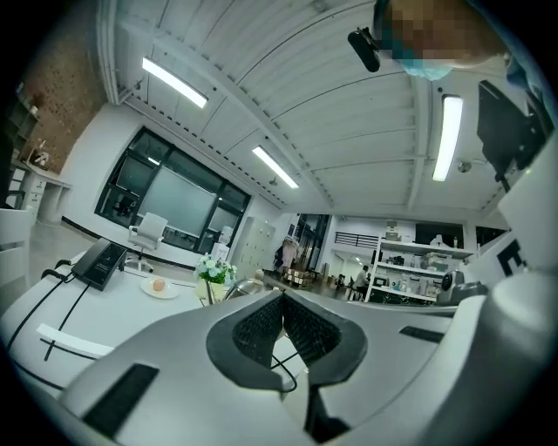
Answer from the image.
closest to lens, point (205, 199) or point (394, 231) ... point (394, 231)
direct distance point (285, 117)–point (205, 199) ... 9.0 ft
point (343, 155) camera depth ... 6.2 ft
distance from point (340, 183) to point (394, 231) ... 4.8 ft
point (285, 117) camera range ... 5.1 ft
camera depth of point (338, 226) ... 24.2 ft
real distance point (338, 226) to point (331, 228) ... 2.3 ft
